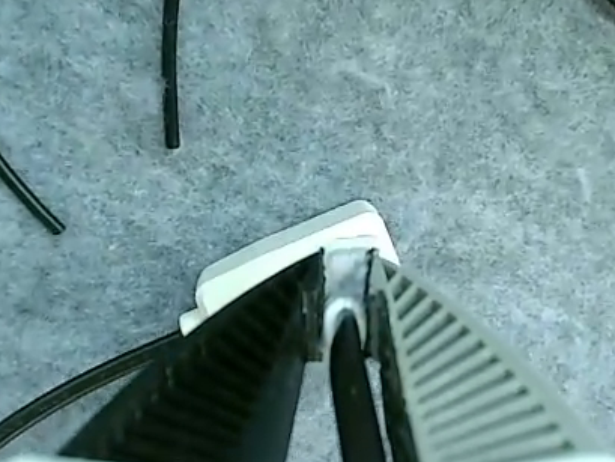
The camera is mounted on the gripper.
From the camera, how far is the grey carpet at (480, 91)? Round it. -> From where the picture was taken, the grey carpet at (480, 91) is about 17 centimetres away.
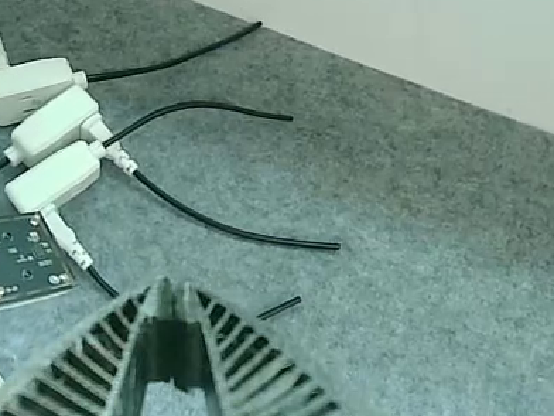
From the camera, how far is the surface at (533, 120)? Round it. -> From where the picture was taken, the surface at (533, 120) is about 44 centimetres away.
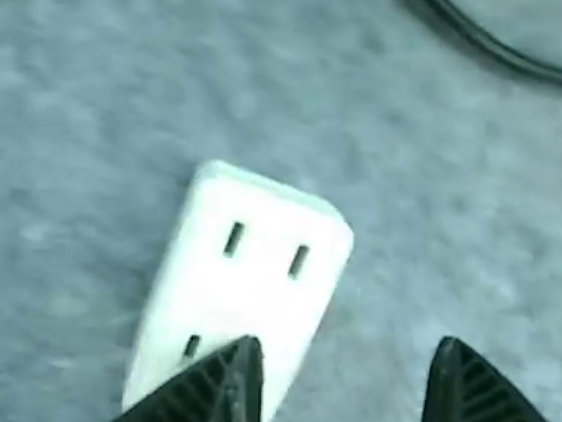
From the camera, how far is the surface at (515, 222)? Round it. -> From where the picture was taken, the surface at (515, 222) is about 14 centimetres away.
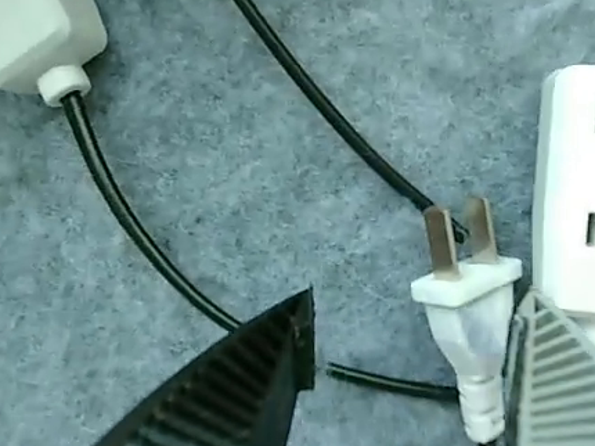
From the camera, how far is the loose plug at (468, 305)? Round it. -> From where the picture was taken, the loose plug at (468, 305) is about 13 centimetres away.
